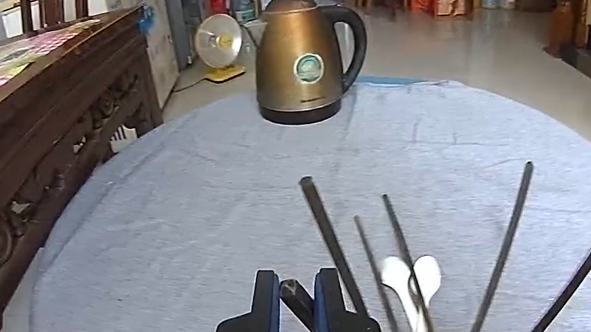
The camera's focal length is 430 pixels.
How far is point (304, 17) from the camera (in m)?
0.674
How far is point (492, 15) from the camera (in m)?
3.908
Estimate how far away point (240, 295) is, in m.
0.423
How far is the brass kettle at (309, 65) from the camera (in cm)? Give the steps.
Real span ≈ 20.7 cm
Edges: (303, 123), (316, 4)
Span in the image = √((316 − 303)² + (123 − 4)²) = 120 px
Distance = focal length × real span ÷ span in the image = 430 × 20.7 ÷ 120 = 74.2 cm
